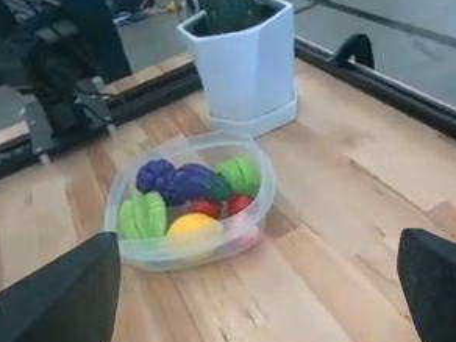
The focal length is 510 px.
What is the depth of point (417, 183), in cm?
49.3
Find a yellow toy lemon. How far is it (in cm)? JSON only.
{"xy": [195, 230], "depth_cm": 45.9}
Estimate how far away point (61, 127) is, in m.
0.750
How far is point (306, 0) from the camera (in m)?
3.525
